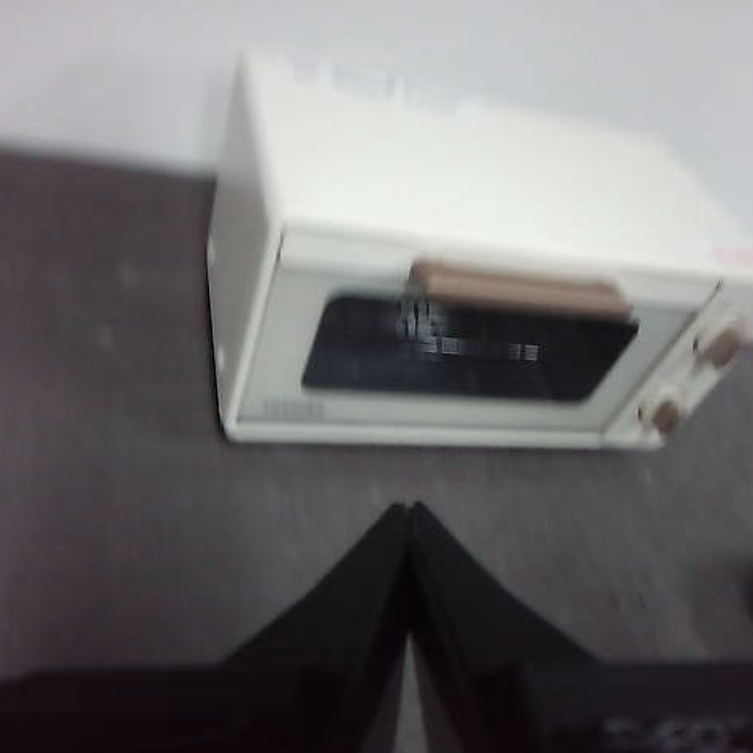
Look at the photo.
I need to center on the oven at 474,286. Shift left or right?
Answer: right
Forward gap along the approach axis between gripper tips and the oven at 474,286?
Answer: 26.8 cm
